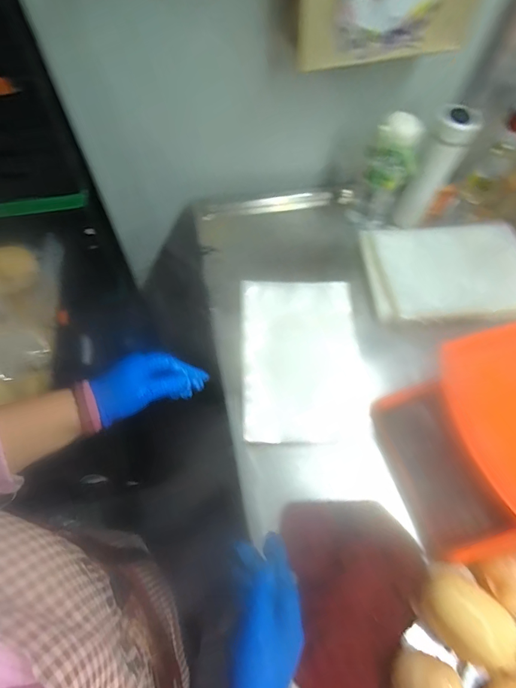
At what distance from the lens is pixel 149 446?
3.302 ft

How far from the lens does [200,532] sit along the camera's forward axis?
990mm

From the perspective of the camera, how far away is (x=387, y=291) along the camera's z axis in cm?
68.7

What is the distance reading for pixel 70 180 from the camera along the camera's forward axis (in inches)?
27.44

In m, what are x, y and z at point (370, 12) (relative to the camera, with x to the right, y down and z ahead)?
(0.156, -0.459, 0.524)

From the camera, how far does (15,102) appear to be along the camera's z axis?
566 mm

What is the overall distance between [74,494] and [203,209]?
81.8 centimetres

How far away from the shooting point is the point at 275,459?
57.0 centimetres

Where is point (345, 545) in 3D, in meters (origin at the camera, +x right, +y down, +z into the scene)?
(0.109, 0.251, 0.470)

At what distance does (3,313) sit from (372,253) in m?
0.681

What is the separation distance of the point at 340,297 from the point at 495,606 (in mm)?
486

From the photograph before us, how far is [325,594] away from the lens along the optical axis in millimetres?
460

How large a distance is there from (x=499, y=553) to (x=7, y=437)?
597 millimetres

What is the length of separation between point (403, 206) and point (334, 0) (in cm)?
37.4

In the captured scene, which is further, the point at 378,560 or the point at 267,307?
the point at 267,307

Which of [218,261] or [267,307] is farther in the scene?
[218,261]

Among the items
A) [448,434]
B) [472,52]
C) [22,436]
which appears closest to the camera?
[22,436]

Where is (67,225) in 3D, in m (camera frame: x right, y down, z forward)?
(-0.383, -0.238, 0.758)

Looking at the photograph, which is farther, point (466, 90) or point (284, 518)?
point (466, 90)

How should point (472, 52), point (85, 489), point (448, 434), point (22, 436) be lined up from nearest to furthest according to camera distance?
point (22, 436) → point (448, 434) → point (472, 52) → point (85, 489)

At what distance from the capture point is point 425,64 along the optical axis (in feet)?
2.218

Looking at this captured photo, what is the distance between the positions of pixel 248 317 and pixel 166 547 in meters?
0.710

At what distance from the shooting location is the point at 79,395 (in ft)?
1.430
